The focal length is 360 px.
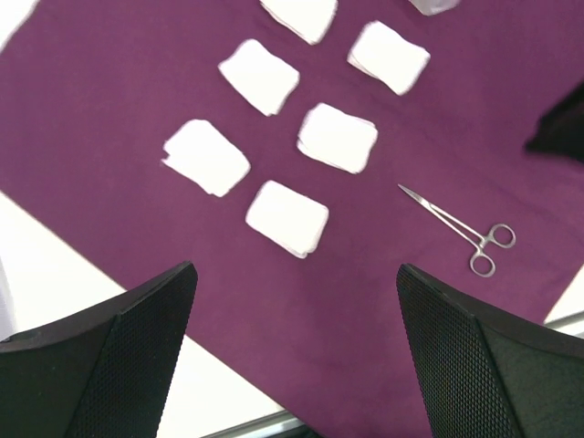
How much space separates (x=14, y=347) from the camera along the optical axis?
0.203ft

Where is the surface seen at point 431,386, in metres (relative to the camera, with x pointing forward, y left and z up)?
(0.113, -0.042, -0.053)

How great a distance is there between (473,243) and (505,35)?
21.7 centimetres

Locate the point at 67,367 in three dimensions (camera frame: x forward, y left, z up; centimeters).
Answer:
(6.8, 4.4, -2.8)

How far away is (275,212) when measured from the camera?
0.35m

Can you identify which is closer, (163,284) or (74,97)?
(163,284)

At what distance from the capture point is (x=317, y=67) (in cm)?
36.2

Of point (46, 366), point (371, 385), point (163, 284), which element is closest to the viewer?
point (46, 366)

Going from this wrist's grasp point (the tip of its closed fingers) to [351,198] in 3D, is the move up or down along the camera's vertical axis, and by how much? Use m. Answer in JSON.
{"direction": "up", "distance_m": 0.044}

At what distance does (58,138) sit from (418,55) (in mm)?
376

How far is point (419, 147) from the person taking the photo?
0.36 metres

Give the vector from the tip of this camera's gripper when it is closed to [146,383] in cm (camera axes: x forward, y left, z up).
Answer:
(-4.6, 4.3, -2.7)

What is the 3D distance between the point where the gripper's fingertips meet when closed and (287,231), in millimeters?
198

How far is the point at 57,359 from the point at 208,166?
30.2 cm

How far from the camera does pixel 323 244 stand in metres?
0.36

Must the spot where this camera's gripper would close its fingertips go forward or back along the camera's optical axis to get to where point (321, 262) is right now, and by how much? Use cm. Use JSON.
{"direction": "forward", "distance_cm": 20.8}

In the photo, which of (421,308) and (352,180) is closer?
(421,308)

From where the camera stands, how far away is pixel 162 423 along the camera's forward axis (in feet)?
1.17

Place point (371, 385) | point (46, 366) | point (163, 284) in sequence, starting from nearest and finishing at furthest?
point (46, 366)
point (163, 284)
point (371, 385)

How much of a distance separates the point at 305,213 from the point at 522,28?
293mm

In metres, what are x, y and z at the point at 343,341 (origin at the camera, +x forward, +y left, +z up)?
(0.355, -0.045, -0.120)

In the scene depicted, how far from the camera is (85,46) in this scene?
1.202 feet

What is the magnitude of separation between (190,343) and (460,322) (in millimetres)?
320

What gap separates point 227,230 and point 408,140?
20.4cm

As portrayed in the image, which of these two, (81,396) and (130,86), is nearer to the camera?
(81,396)

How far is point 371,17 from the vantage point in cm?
36.3

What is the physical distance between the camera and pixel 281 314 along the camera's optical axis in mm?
356
